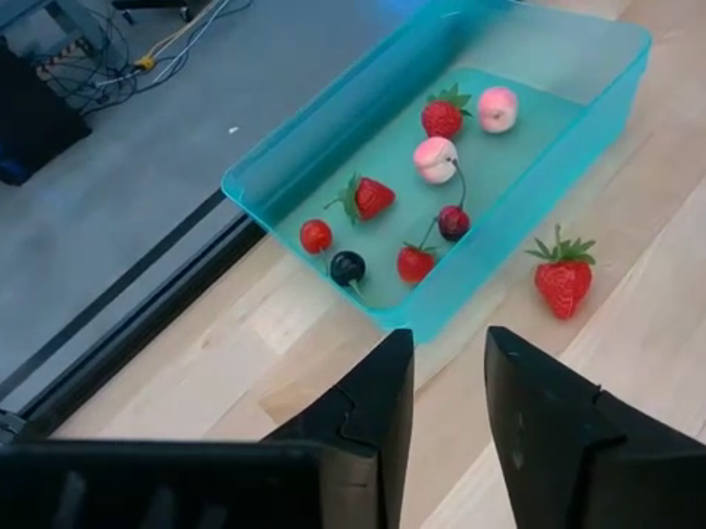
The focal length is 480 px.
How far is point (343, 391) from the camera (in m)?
0.07
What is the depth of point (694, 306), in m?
0.27
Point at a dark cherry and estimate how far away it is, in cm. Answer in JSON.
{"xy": [349, 266], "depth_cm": 32.9}
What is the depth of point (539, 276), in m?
0.29
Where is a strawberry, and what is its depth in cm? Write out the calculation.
Position in the image: (443, 112)
Opposite edges: (428, 100), (461, 123)
Apparent size = √((461 - 428)² + (123 - 100)²) = 40 px
Actual size ≈ 3.2 cm
Depth = focal length × actual size / apparent size = 480 × 3.2 / 40 = 38.4 cm
